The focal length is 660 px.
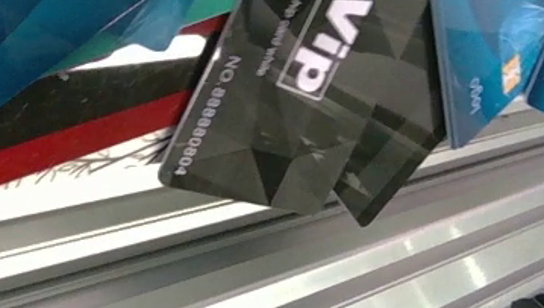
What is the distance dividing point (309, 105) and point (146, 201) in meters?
0.043

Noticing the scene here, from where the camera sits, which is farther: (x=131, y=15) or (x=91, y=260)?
(x=91, y=260)

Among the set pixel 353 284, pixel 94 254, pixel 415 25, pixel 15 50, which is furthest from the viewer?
pixel 353 284

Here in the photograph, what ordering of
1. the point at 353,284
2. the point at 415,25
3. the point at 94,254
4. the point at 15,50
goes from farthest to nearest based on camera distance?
the point at 353,284 > the point at 415,25 > the point at 94,254 > the point at 15,50

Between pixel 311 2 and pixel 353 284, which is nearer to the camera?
pixel 311 2

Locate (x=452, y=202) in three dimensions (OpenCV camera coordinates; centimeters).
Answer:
(5.9, 1.5, 22.0)

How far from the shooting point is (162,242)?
14.9cm

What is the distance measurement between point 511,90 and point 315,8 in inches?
3.57

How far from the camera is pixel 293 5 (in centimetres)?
13.5

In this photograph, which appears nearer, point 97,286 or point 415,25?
point 97,286

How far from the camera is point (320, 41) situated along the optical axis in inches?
5.67

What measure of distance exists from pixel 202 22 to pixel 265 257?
0.233 feet

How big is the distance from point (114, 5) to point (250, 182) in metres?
0.058

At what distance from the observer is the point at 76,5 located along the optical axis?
0.102 meters

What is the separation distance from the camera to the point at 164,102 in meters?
0.127

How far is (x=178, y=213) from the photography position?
0.147m

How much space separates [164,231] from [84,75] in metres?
0.047

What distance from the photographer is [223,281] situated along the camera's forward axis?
164 mm

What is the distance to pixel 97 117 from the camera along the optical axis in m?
0.119

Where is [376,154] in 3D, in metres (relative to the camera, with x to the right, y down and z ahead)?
(0.027, 0.000, 0.176)

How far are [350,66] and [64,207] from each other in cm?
7.2

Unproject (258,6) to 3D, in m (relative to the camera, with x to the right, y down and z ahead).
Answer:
(-0.003, -0.029, 0.129)

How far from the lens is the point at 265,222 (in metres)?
0.168
